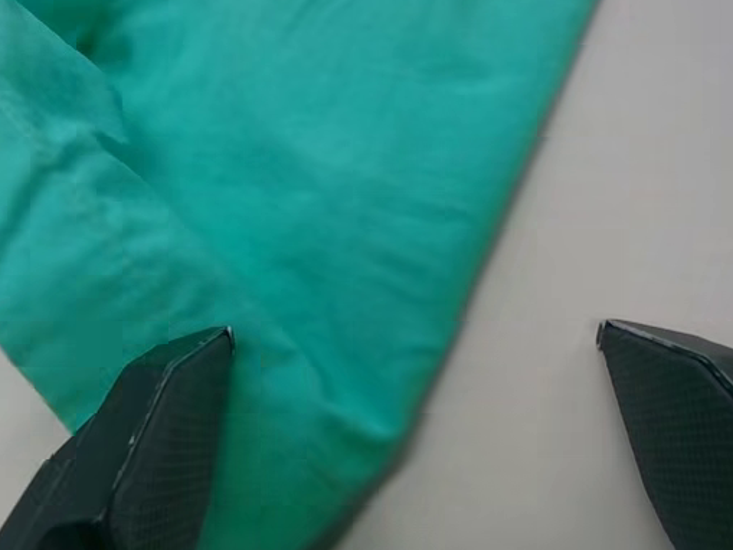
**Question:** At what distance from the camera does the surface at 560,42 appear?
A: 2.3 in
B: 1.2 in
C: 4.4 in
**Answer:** C

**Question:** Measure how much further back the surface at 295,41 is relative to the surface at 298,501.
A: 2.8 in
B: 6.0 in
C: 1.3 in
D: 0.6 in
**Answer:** C

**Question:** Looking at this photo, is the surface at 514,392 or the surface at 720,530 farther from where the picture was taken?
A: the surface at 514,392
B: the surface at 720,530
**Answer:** A

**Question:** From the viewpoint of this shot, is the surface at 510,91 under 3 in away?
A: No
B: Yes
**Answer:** A

